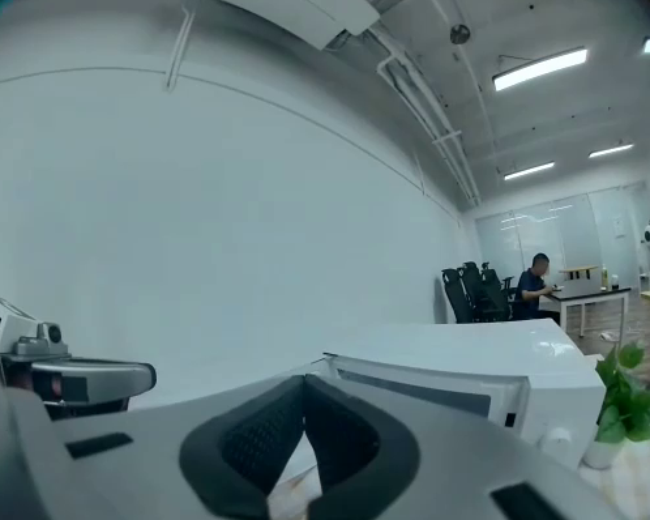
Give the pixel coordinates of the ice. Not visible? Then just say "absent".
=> absent
